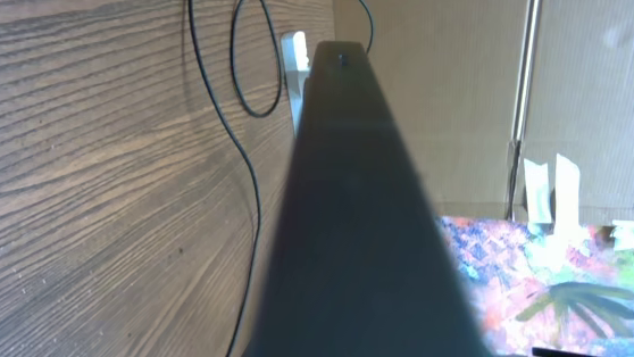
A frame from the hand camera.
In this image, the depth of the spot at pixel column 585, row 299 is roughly 102 cm.
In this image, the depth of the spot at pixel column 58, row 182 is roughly 24 cm.
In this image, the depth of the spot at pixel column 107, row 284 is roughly 28 cm.
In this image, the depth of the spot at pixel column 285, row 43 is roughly 59 cm.
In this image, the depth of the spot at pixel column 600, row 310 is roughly 102 cm.
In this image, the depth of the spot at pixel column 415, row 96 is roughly 93 cm.
